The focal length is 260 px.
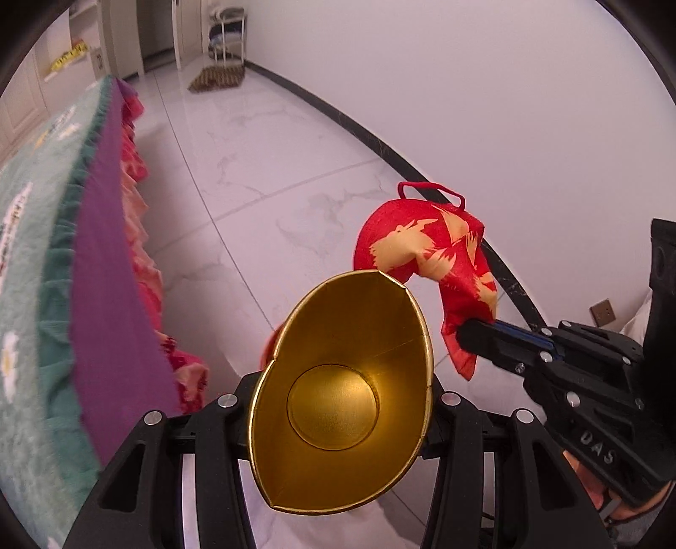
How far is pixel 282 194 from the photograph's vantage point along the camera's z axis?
34.98 inches

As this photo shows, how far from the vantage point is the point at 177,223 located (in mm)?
770

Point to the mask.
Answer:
[422, 249]

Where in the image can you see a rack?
(228,33)

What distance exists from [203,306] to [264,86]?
1.605 meters

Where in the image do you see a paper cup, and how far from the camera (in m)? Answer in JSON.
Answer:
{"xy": [359, 320], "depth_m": 0.094}

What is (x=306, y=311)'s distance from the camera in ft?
0.278

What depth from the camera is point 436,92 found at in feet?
2.245

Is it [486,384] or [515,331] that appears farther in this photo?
[486,384]

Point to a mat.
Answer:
[217, 78]

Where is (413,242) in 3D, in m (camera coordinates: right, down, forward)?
(0.033, -0.021, 0.107)

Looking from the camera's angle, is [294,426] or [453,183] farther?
[453,183]

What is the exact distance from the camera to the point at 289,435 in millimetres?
81

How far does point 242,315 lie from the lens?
2.231ft

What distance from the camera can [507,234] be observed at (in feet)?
2.576

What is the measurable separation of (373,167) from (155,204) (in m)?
0.922

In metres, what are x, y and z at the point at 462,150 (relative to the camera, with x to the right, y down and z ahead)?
(0.454, -0.508, 0.762)

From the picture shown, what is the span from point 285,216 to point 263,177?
0.755 ft

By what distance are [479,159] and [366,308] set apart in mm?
927

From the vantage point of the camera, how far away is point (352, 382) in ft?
0.329
